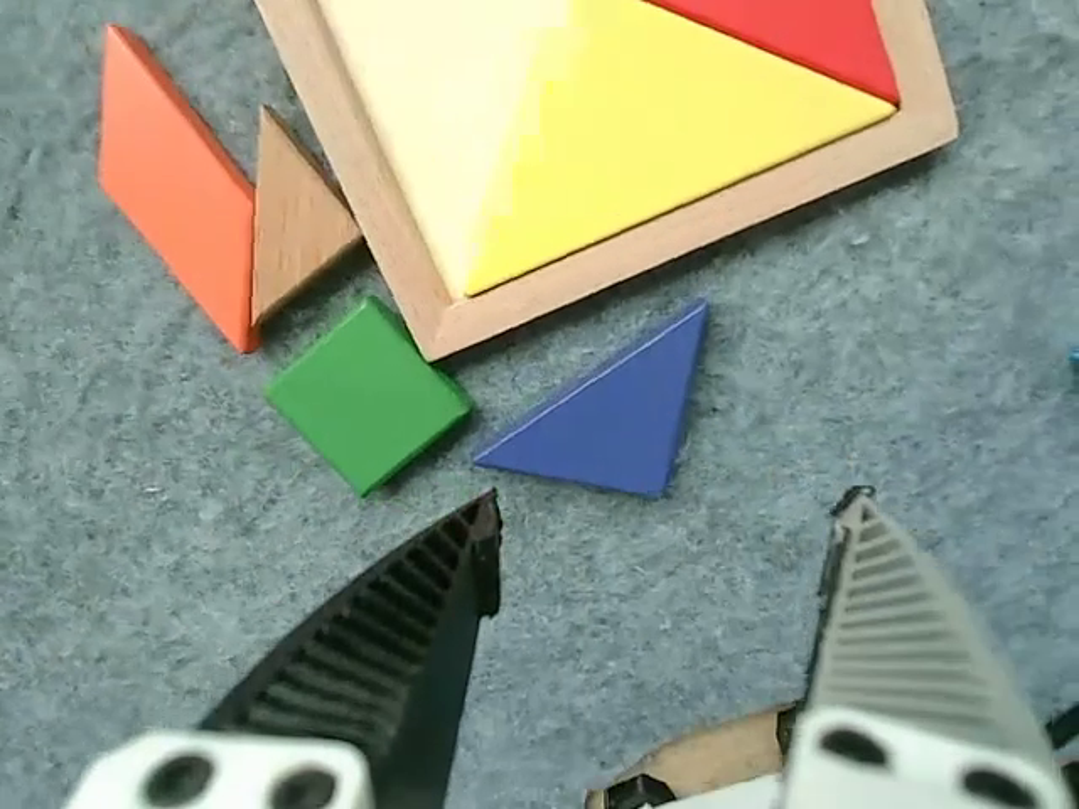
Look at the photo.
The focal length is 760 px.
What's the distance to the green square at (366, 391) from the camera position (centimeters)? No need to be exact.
About 18 centimeters.
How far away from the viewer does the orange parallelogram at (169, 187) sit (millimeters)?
About 167 millimeters.
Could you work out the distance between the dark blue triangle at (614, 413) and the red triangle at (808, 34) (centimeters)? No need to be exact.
About 8 centimeters.
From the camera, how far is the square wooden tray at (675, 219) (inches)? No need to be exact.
About 6 inches.
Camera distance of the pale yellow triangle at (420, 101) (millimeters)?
About 163 millimeters.
